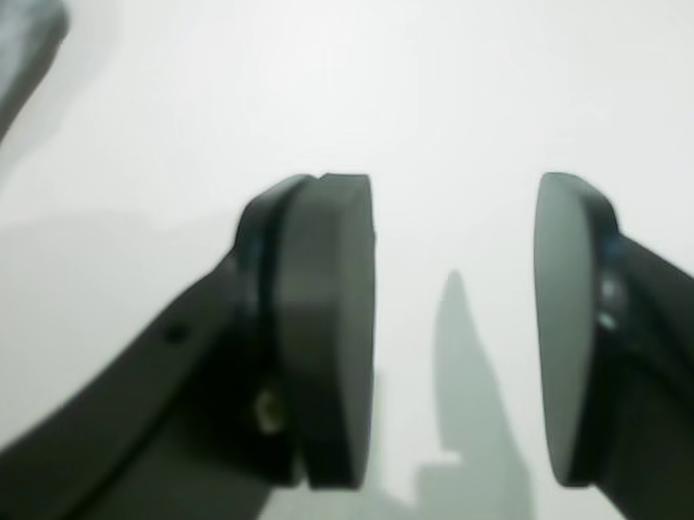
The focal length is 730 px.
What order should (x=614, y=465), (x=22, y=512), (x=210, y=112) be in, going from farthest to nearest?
1. (x=210, y=112)
2. (x=614, y=465)
3. (x=22, y=512)

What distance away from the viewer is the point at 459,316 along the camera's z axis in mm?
189

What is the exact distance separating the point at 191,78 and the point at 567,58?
0.301 ft

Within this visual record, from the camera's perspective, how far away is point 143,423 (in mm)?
70

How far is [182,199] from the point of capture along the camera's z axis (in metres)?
0.184

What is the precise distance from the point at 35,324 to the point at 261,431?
11.4 cm

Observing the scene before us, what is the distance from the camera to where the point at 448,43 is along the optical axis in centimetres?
18.1

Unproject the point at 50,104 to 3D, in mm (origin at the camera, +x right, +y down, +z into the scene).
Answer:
(-65, -35, 181)

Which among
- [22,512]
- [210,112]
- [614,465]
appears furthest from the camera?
[210,112]

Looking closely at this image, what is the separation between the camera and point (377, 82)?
18.2 centimetres

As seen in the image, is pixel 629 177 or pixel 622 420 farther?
pixel 629 177

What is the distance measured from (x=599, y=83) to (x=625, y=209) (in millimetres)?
34

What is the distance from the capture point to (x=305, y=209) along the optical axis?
88 mm

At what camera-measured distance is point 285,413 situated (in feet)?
0.290

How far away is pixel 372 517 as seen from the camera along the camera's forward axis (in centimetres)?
19.5

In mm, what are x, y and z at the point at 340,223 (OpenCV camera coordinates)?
(0, -4, 88)

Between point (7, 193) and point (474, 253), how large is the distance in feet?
0.355

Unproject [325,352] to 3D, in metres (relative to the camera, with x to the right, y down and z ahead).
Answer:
(-0.002, 0.010, 0.083)

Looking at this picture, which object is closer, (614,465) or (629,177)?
(614,465)

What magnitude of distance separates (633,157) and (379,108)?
68 mm

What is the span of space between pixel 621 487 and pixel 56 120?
0.149 meters

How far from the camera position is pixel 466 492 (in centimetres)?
19.5

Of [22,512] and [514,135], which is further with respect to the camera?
[514,135]
